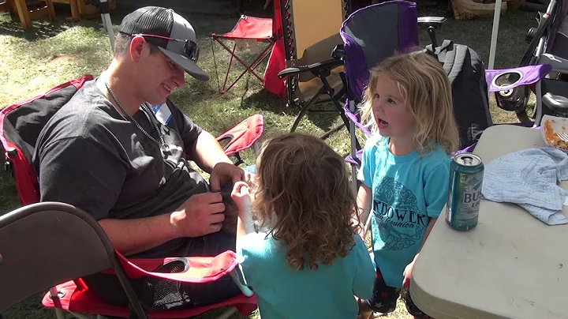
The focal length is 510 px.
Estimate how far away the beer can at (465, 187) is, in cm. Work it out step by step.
Opposite edges: (469, 152), (460, 230)
Actual size ≈ 20.4 cm
Size in the image = √((469 - 460)² + (230 - 152)²) = 79 px
Depth = focal length × actual size / size in the image = 510 × 20.4 / 79 = 131.7 cm
